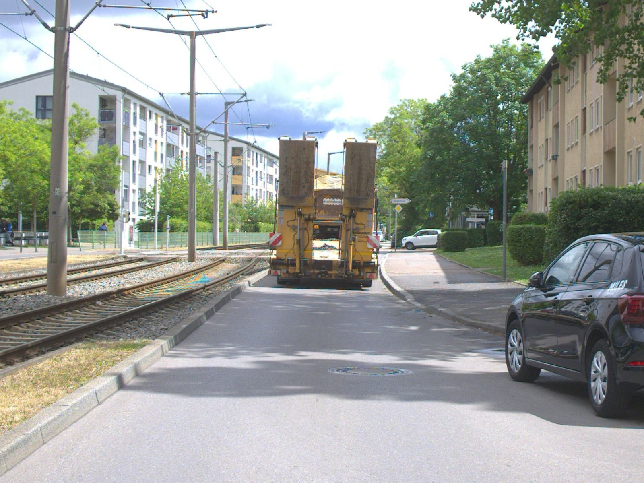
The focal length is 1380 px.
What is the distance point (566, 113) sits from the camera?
71.6m

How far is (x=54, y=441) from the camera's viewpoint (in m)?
9.15

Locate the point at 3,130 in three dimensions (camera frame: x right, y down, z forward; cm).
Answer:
(-1471, -510, 6390)

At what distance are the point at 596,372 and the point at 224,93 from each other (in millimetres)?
48913

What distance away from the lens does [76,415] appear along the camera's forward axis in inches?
395

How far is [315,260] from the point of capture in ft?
104

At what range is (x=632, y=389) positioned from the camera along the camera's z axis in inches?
398

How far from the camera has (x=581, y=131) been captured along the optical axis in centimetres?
6734

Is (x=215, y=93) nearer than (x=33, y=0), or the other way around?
(x=33, y=0)

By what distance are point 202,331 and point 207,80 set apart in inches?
1620

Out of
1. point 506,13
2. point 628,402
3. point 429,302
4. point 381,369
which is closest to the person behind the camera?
point 628,402

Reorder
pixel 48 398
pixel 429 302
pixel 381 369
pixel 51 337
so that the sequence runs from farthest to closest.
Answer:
pixel 429 302, pixel 51 337, pixel 381 369, pixel 48 398

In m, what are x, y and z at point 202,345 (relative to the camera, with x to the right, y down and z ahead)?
(-1.48, 1.28, 17.10)

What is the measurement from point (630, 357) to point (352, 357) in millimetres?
5966

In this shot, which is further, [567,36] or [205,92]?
[205,92]

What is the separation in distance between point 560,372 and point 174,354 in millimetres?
4471

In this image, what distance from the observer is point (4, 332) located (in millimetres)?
19766

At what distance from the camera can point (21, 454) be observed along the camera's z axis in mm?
8332

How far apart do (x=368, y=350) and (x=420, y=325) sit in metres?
4.60

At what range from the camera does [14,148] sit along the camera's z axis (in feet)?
231

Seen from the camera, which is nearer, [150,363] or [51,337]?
[150,363]

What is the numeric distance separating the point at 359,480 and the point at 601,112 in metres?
52.2

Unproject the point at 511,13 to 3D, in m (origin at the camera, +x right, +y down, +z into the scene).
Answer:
(3.45, -4.13, 25.08)
